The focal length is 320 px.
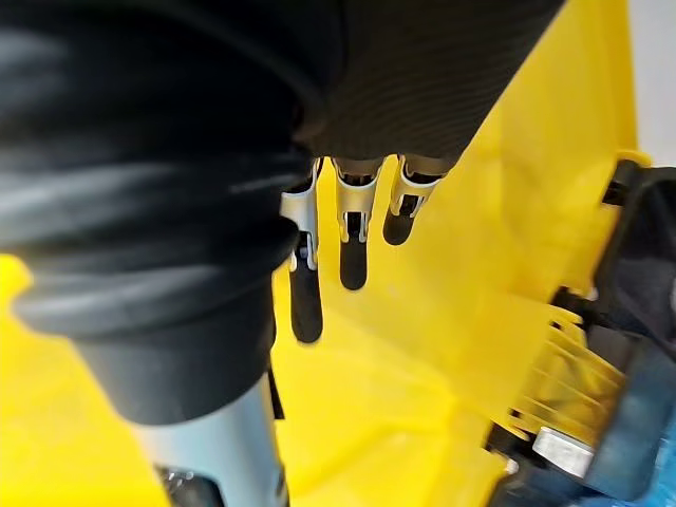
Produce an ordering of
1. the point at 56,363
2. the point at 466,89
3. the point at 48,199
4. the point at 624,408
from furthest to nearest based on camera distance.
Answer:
1. the point at 624,408
2. the point at 56,363
3. the point at 466,89
4. the point at 48,199

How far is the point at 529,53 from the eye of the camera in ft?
0.197

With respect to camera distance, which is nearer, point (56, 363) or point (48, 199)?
point (48, 199)

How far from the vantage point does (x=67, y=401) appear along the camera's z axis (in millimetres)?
125

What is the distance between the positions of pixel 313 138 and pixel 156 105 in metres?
0.037

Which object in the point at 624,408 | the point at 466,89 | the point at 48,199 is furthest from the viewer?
the point at 624,408

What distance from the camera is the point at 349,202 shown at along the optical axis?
0.135 metres

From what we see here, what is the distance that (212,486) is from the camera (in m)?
0.063

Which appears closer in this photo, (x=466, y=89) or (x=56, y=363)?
(x=466, y=89)

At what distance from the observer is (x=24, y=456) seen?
0.122 meters

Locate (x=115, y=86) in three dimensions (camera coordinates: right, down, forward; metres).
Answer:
(-0.024, -0.020, 0.036)

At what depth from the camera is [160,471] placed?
61mm

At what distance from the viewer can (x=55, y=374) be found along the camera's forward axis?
0.119 meters

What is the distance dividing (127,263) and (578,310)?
27.8cm

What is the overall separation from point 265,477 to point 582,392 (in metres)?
0.214

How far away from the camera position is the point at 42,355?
112 millimetres

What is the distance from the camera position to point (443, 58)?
0.177 feet

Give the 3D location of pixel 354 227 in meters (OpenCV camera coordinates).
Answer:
(0.012, -0.018, 0.147)

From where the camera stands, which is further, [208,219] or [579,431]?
[579,431]

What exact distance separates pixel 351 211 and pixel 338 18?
0.322ft

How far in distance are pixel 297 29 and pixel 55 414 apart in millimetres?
159

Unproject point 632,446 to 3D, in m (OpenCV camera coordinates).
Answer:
(0.181, 0.107, 0.185)

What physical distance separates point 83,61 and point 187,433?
5.8 cm
